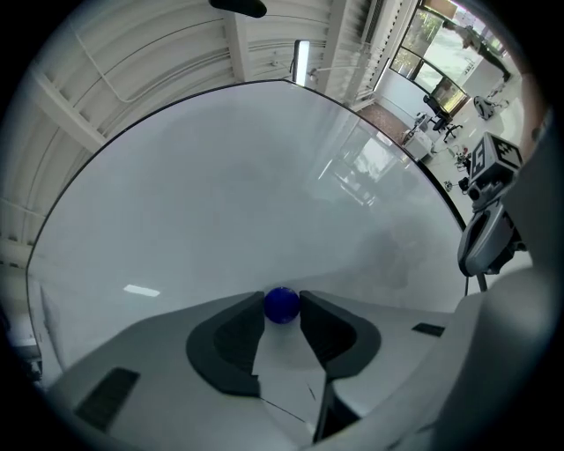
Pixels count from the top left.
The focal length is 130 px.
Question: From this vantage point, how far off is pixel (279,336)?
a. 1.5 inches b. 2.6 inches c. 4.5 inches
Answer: c.

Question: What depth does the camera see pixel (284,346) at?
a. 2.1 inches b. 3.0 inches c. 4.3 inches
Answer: c.

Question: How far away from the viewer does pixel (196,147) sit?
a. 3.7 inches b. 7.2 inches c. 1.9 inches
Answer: b.

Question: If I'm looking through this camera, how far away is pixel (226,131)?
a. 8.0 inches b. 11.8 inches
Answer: a.

